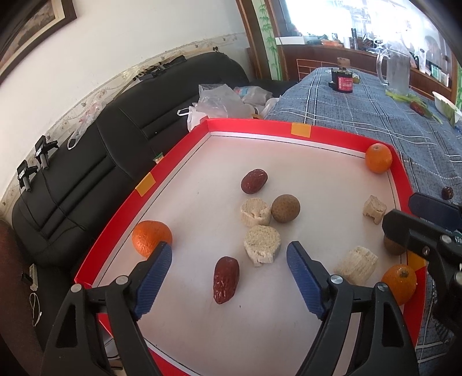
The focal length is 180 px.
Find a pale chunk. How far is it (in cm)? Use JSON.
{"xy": [255, 212], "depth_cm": 13.0}
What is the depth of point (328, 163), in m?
0.170
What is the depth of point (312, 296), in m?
0.067
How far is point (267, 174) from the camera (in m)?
0.176
